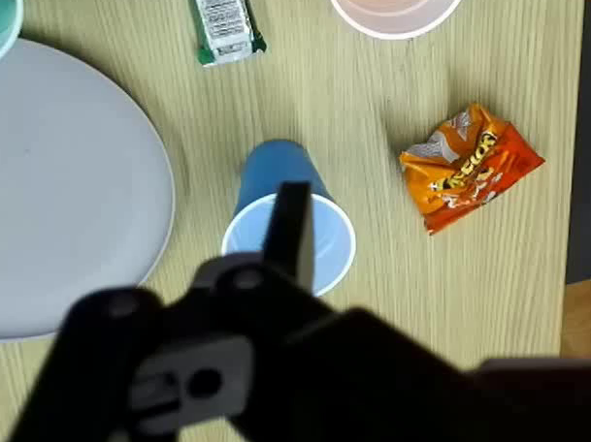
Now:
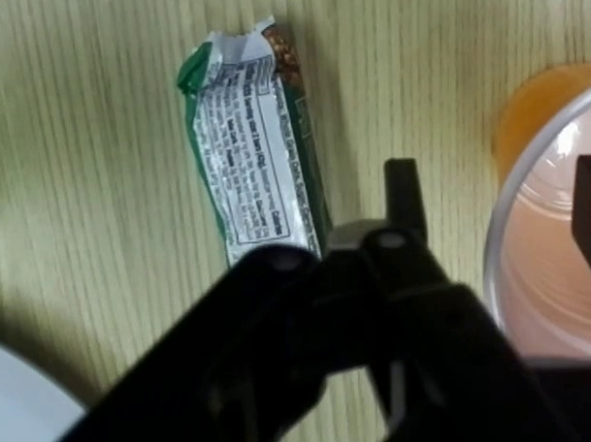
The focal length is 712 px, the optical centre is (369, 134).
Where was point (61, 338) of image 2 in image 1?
[96, 54]
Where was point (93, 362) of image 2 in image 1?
[115, 66]
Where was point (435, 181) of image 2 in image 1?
out of view
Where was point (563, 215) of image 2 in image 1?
out of view
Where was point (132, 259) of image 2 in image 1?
[134, 6]
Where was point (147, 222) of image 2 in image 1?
out of view
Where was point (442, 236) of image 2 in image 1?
out of view
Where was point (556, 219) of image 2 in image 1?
out of view
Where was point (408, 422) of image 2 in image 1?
on the gripper
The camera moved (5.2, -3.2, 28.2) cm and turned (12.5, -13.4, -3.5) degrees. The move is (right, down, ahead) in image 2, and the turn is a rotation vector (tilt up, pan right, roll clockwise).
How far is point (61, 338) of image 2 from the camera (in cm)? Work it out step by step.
Same point in image 1: (96, 54)
Lens distortion: small
Without the rotation = (96, 54) rotated by (-12.5, 13.4, 3.5) degrees = (276, 200)
Parallax in x = 276 − 61 = 215 px
Pixels from centre = 276 − 369 = -93 px
Depth = (focal length × move right − pixels from centre × move ahead) / parallax = (712 × 5.2 − (-93) × 28.2) / 215 = (3702.4 − (-2622.6)) / 215 = 6325 / 215 = 29.4 cm
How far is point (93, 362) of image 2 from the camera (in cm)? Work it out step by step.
Same point in image 1: (115, 66)
Lens distortion: small
Without the rotation = (115, 66) rotated by (-12.5, 13.4, 3.5) degrees = (291, 212)
Parallax in x = 291 − 93 = 198 px
Pixels from centre = 291 − 369 = -78 px
Depth = (focal length × move right − pixels from centre × move ahead) / parallax = (712 × 5.2 − (-78) × 28.2) / 198 = (3702.4 − (-2199.6)) / 198 = 5902 / 198 = 29.8 cm
